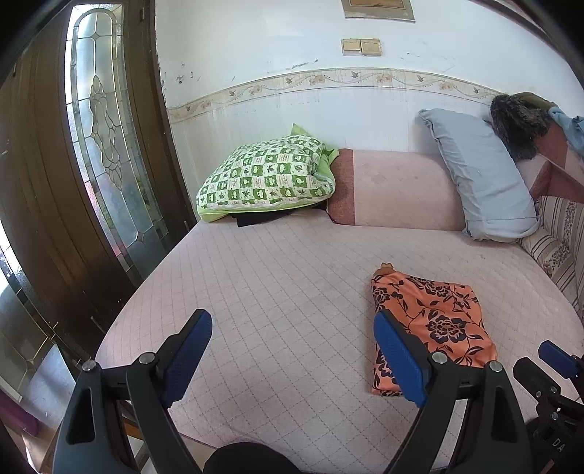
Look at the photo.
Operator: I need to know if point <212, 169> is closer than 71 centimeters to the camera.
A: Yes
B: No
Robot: B
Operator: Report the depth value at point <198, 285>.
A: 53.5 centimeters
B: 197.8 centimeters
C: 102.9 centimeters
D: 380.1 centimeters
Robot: A
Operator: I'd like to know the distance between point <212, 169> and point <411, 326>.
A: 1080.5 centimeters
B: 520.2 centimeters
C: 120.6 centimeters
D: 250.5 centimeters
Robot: C
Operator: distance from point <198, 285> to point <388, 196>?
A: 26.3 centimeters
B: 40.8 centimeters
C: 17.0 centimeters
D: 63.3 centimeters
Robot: D
